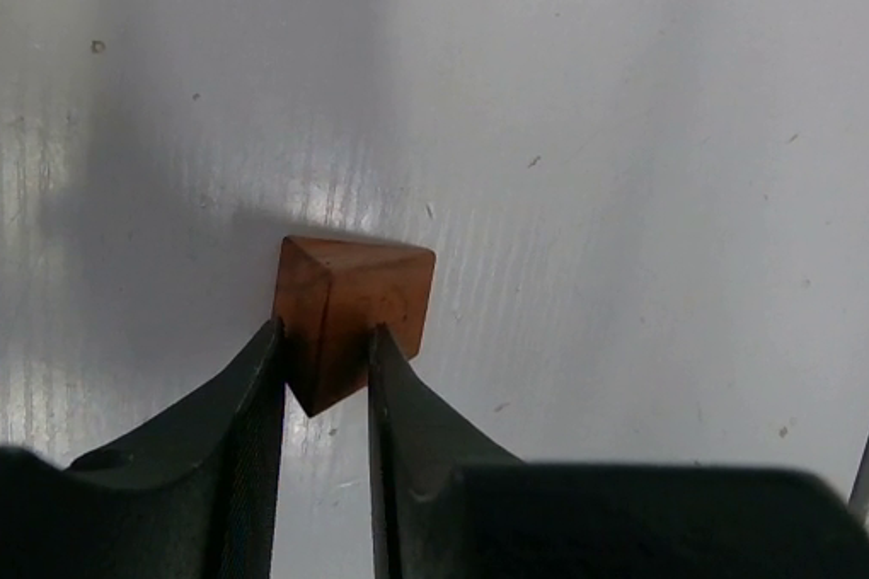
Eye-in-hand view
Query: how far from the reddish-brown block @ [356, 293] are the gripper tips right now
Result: 1.3 cm
